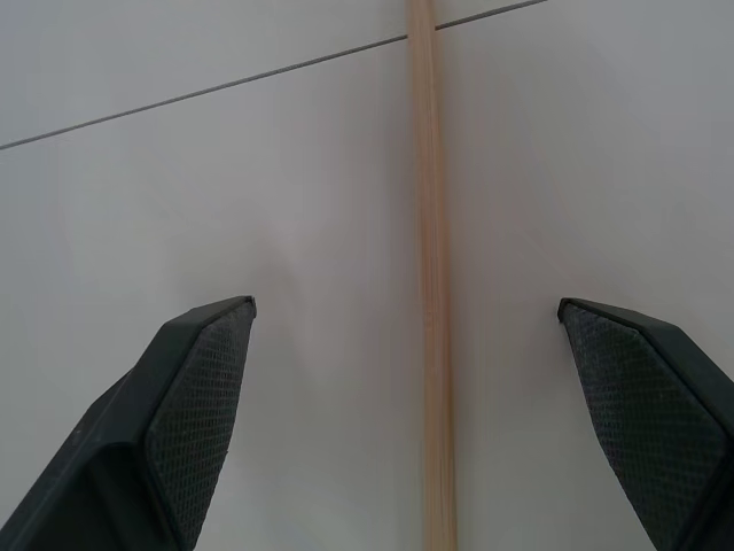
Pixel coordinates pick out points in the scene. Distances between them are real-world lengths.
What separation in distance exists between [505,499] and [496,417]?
1.7 cm

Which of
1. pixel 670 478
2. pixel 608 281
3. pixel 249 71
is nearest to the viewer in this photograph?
pixel 670 478

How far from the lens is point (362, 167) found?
11.4 centimetres

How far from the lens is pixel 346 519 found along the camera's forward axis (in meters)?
0.10

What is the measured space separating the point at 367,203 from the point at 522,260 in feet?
0.13

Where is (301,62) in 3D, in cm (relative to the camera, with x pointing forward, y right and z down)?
(12.4, -1.8, -6.0)

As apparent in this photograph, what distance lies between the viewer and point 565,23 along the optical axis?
10.6 cm

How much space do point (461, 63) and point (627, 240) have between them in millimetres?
57

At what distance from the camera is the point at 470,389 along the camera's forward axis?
10.1 cm

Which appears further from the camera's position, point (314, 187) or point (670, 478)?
point (314, 187)

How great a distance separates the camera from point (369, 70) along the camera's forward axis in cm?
11.9

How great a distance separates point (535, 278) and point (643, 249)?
2.4 cm

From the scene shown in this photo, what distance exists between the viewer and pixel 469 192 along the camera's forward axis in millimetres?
105

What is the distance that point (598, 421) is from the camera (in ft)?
0.28

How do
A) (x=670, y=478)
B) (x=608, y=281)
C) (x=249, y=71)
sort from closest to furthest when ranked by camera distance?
(x=670, y=478), (x=608, y=281), (x=249, y=71)

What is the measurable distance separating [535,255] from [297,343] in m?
0.06

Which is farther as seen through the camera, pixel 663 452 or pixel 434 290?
pixel 434 290

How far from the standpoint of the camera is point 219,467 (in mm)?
78

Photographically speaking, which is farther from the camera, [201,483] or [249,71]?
[249,71]

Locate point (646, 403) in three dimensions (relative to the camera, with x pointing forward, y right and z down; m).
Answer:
(0.070, 0.044, 0.019)

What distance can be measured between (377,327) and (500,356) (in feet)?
0.09

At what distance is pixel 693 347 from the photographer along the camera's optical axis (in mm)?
69

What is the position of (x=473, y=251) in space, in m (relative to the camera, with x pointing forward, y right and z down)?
(0.104, 0.024, -0.006)
